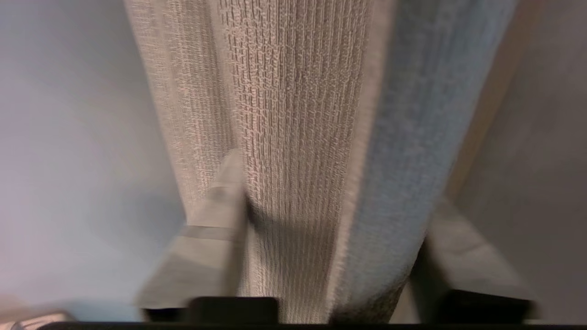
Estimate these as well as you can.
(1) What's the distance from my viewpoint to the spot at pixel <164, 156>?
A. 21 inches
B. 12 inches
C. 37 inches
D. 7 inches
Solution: A. 21 inches
